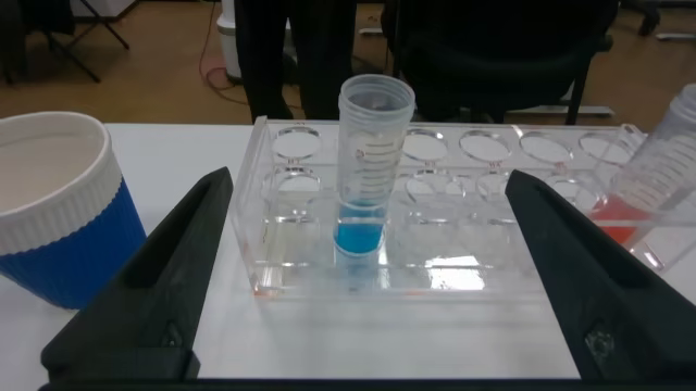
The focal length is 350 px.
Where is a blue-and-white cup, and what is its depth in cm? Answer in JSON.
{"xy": [54, 206], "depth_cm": 14.0}
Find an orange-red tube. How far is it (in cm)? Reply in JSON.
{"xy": [653, 185], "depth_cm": 16.9}
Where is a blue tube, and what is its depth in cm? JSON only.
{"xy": [372, 175], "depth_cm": 15.6}
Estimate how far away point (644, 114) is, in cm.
167.8
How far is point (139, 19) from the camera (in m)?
2.406
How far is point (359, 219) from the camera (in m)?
0.168
